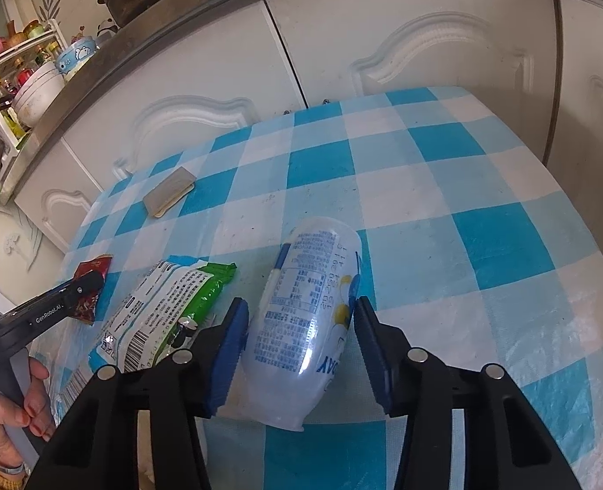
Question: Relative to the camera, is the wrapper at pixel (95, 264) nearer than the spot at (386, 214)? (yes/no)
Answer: no

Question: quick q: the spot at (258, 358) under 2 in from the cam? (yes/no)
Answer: no

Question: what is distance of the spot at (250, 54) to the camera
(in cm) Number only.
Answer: 25.5

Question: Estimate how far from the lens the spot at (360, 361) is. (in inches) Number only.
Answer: 4.6

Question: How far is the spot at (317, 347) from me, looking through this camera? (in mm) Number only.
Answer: 97

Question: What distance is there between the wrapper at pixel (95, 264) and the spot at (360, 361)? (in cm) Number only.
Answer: 26.5

